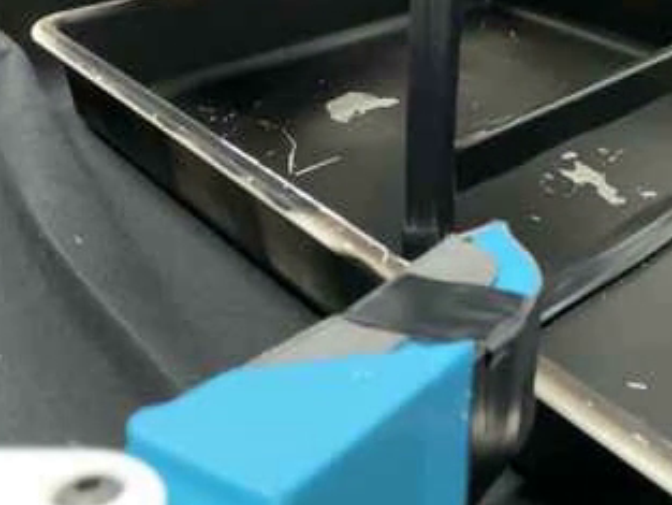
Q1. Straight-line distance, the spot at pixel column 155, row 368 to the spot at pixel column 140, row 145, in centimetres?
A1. 12.7 cm

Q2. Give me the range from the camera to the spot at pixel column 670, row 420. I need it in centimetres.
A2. 25.6 cm

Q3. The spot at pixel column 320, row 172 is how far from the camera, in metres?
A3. 0.368 m

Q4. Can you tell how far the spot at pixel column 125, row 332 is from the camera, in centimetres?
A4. 25.9 cm

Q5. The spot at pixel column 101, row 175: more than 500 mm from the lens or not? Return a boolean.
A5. false

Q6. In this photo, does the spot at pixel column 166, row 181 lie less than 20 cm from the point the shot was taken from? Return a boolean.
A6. false

